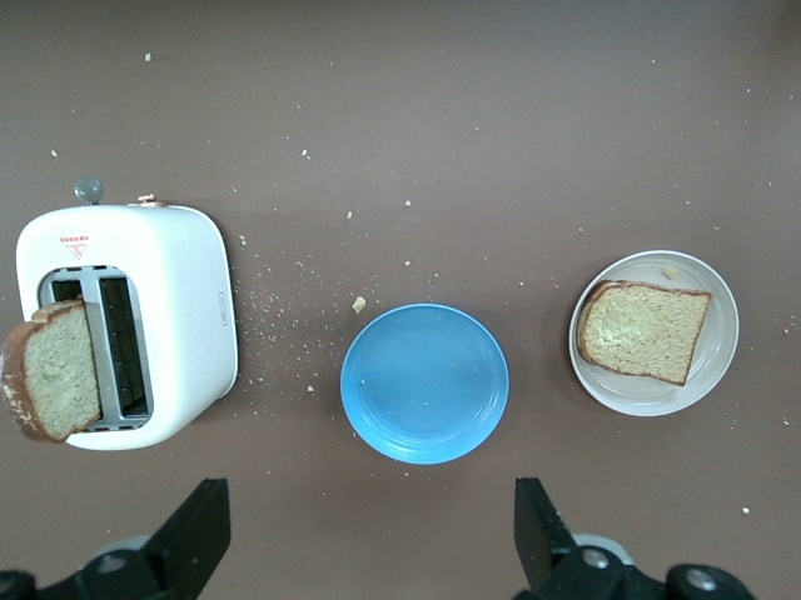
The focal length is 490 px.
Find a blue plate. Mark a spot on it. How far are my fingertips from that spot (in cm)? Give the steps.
Where the fingertips would meet: at (374, 488), depth ≈ 16.4 cm
Blue plate: at (423, 384), depth ≈ 58.8 cm
Forward = object depth − fingertip depth = 58.8 − 16.4 = 42.4 cm
Right of the fingertips ≈ 3.3 cm
Down from the fingertips ≈ 3.3 cm
Distance = √(forward² + right² + down²) = √(42.4² + 3.3² + 3.3²) = 42.7 cm
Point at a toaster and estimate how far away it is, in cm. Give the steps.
Pixel: (145, 263)
Opposite edges: (112, 206), (149, 445)
Size in the image = √((149 − 112)² + (445 − 206)²) = 242 px
True size ≈ 21.4 cm
Distance from the camera = focal length × true size ÷ size in the image = 490 × 21.4 ÷ 242 = 43.3 cm
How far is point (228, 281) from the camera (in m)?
0.56
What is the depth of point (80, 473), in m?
0.62
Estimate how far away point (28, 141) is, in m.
0.55
